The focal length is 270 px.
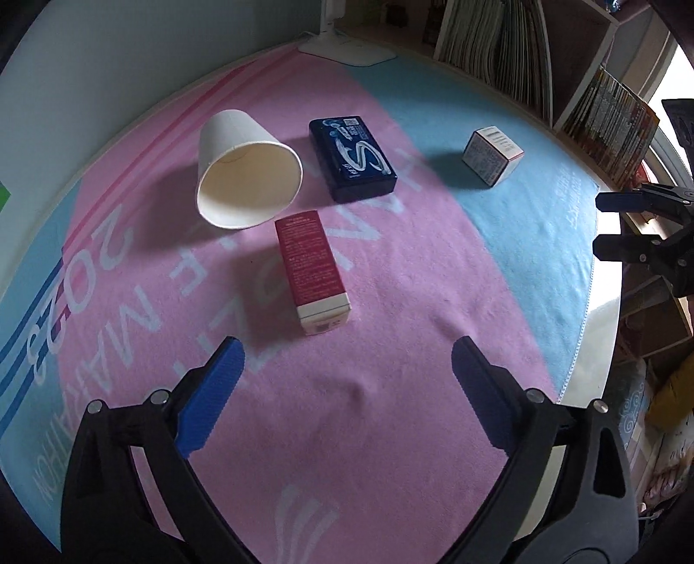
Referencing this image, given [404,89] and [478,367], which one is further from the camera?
[404,89]

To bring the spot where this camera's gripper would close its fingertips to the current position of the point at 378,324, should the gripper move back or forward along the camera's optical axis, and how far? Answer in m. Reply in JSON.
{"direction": "forward", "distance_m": 0.036}

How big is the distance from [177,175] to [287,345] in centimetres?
19.5

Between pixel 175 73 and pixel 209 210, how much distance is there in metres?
0.347

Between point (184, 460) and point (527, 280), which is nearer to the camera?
point (184, 460)

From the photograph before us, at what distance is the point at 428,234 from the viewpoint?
7.76 inches

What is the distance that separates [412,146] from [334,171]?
0.101 meters

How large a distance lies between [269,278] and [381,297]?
0.075 metres

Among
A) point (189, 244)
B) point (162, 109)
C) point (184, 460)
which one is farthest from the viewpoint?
point (162, 109)

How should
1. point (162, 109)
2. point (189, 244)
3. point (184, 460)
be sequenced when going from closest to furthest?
1. point (184, 460)
2. point (189, 244)
3. point (162, 109)

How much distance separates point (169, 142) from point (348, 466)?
350 mm

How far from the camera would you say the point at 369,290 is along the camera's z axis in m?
0.176

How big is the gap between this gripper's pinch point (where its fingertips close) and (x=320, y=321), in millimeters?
18

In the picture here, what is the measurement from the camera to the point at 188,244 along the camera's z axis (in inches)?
7.09

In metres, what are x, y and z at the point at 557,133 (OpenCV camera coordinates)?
(0.374, -0.246, 0.318)

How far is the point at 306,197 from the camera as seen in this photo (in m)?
0.204

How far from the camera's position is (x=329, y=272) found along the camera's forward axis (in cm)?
14.8

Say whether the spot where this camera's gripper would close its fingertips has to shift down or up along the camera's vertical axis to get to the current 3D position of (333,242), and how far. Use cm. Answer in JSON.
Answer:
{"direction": "up", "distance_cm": 5.5}

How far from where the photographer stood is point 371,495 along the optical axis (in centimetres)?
12.1

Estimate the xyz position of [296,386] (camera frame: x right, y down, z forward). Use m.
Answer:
(-0.031, 0.069, 0.147)

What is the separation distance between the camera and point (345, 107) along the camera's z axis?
0.263m

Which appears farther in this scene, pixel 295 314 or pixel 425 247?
pixel 425 247

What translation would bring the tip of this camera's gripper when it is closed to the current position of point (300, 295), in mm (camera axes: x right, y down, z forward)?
(-25, -22, 10)

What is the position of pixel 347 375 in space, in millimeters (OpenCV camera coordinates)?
(0, 62, 152)

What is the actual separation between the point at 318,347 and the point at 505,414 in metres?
0.116

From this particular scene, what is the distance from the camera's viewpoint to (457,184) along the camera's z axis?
22.3 centimetres

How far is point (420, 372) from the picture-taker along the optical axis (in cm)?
15.5
